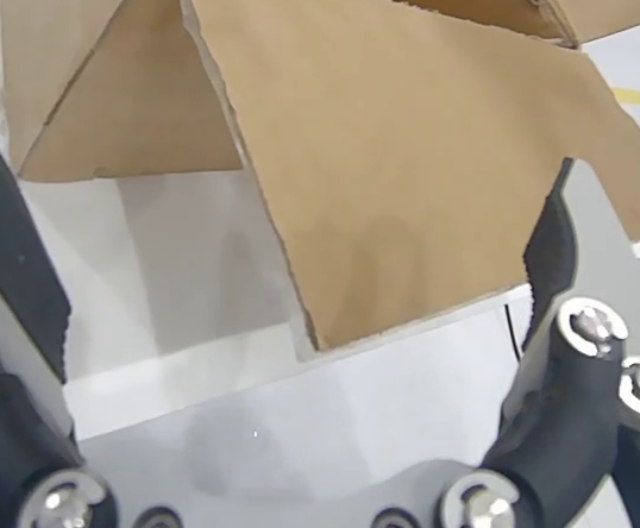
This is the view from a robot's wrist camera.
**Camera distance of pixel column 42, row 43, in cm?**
21.5 centimetres or so.

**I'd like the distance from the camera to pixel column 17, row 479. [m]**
I'd say 0.073 metres.

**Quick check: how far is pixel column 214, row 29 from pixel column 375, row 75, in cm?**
That's roughly 5.7 centimetres.

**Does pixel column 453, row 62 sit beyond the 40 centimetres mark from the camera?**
no

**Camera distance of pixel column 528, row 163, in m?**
Approximately 0.216 metres.

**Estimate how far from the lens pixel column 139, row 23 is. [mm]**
177 millimetres from the camera.

